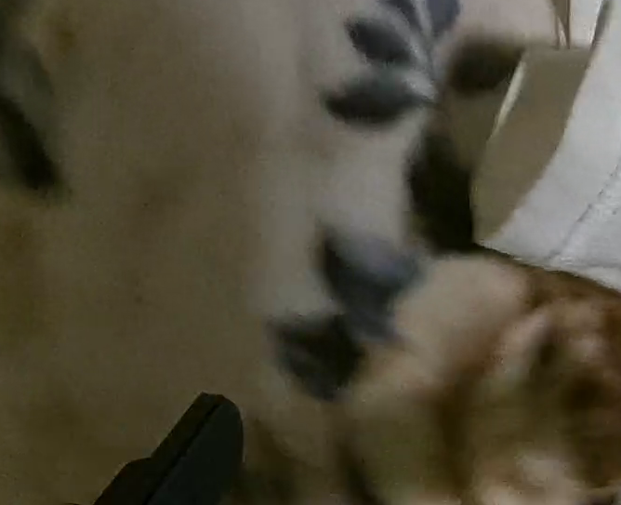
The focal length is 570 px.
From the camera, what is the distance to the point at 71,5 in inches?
5.63

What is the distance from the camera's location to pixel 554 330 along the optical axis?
0.13 meters

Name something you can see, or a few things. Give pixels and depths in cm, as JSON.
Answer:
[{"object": "bedsheet", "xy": [145, 64], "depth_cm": 13.9}]

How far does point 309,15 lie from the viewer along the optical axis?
0.14 m

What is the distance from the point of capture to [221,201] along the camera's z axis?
0.14 meters

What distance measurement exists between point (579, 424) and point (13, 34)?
0.19m

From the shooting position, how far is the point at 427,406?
0.13 metres

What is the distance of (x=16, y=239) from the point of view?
0.14m

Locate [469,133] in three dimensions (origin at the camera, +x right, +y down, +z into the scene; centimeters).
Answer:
(3.8, -2.9, 13.2)

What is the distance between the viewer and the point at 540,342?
12.8 cm

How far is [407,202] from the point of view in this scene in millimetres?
132

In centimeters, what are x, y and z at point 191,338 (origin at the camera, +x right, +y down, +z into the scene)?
(-3.0, 2.0, 13.5)

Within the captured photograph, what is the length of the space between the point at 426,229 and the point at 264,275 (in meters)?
0.04

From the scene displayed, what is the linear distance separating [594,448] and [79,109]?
15.9cm

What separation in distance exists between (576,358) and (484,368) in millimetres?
24
